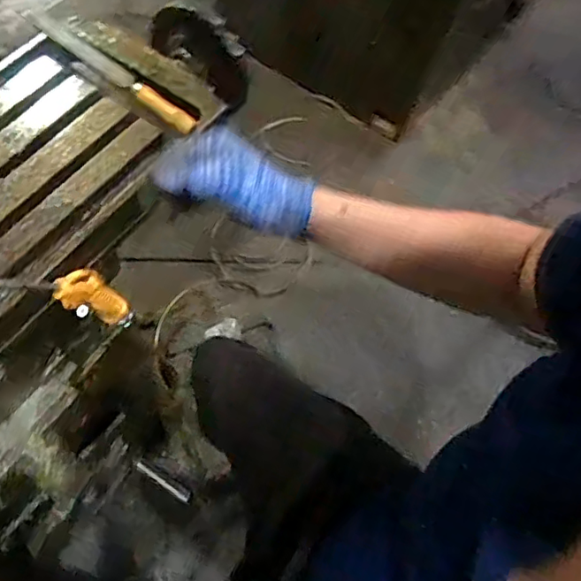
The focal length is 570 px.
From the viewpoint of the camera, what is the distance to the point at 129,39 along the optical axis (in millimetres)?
652

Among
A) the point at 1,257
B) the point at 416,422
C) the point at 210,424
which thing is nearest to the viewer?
the point at 1,257

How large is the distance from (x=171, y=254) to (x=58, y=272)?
99.3cm

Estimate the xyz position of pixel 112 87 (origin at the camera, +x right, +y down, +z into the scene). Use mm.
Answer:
(-201, -229, 628)

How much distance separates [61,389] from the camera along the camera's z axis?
0.612m

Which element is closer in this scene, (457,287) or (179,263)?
(457,287)

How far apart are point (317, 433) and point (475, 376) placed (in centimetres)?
91.7

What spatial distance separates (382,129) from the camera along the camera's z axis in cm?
190.7

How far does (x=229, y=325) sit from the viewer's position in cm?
123.5

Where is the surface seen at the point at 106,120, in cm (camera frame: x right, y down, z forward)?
(-20.0, -18.5, 60.4)

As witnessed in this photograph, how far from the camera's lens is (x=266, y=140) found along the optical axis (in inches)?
72.39

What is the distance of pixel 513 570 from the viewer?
23.6 cm

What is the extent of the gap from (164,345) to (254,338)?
202mm

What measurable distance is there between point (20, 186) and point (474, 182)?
175.4 cm

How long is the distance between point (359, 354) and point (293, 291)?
0.764 ft

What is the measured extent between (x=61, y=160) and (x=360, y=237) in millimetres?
316

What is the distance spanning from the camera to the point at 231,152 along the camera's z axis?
453 mm

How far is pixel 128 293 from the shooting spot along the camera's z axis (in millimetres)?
1479

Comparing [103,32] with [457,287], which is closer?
[457,287]

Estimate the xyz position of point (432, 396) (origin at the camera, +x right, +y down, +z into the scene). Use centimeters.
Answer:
(34.5, 26.6, 148.4)

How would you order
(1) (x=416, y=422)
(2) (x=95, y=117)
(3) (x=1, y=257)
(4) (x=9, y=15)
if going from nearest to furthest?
(3) (x=1, y=257) → (2) (x=95, y=117) → (1) (x=416, y=422) → (4) (x=9, y=15)

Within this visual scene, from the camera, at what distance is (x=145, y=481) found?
48.32 inches

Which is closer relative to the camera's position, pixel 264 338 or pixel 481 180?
pixel 264 338
